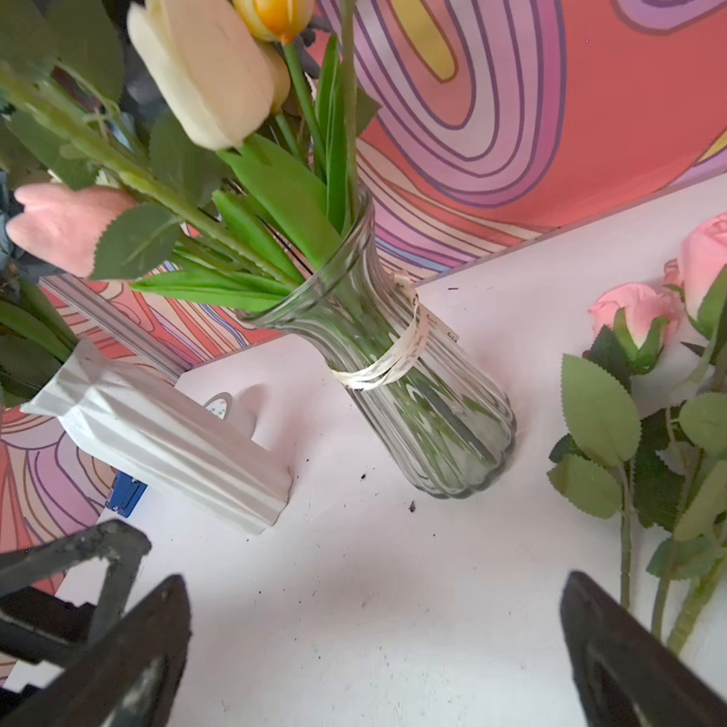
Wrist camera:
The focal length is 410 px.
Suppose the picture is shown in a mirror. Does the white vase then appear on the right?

yes

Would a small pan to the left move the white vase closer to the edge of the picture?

no

